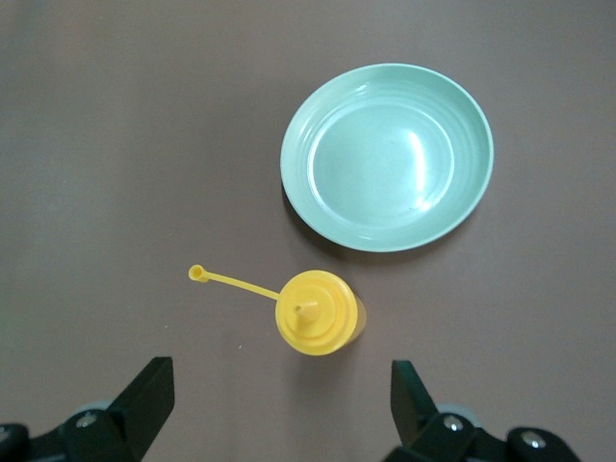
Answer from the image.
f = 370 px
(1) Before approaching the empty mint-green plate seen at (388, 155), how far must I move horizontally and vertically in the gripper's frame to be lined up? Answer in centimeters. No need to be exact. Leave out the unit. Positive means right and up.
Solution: [9, 11]
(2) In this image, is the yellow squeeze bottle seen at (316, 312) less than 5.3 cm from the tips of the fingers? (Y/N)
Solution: Y
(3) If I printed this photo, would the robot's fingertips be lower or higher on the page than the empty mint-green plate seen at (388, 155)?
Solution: lower
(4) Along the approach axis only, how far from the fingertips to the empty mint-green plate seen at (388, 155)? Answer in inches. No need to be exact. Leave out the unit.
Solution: 9
